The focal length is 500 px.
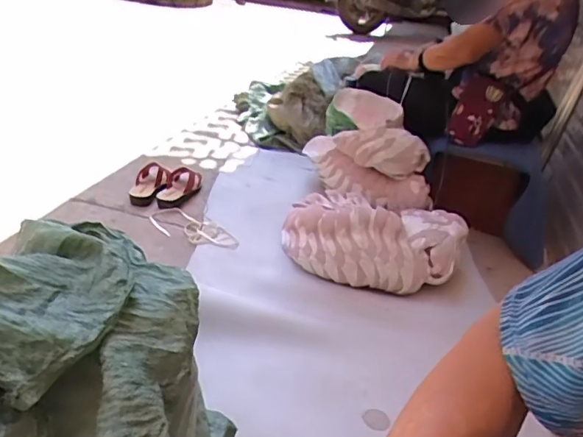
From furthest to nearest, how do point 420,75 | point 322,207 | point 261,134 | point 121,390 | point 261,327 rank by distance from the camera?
point 261,134 > point 420,75 > point 322,207 > point 261,327 > point 121,390

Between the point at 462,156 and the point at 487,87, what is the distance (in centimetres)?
22.7

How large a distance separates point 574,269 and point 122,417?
440 mm

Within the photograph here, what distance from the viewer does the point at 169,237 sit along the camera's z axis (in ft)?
4.60

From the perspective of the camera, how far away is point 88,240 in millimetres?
634

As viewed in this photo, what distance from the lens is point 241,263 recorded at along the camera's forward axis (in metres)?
1.31

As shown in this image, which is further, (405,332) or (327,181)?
(327,181)

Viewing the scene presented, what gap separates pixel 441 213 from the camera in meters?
1.43

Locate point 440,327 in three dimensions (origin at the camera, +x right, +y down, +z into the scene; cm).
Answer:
(35.1, 25.6, 117.0)

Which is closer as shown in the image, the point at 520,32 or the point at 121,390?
the point at 121,390

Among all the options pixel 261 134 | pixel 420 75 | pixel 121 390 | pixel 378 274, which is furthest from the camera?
pixel 261 134

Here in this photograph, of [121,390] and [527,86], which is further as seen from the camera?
[527,86]

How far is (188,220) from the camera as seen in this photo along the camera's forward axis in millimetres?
1484

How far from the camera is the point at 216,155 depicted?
2092 mm

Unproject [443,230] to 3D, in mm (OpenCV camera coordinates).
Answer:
(403, 32, 1316)

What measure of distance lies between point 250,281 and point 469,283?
1.924 feet

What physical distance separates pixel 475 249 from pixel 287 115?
1.05 meters

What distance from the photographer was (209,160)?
197.7 centimetres

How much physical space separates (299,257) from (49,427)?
831 mm

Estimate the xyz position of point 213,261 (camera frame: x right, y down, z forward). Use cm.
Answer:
(-20.5, 11.3, 129.8)

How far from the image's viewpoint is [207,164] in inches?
77.21

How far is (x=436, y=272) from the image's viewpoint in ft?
4.18

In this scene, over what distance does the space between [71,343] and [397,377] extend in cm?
69.3
